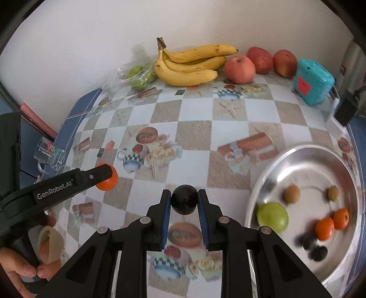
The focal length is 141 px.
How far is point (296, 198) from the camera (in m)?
0.14
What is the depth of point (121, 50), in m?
0.35
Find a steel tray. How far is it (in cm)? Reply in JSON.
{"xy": [270, 174], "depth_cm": 15.9}
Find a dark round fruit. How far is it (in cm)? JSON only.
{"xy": [184, 203], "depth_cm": 11.3}
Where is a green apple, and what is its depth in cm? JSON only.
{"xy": [272, 216], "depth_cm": 13.2}
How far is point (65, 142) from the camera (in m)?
0.41
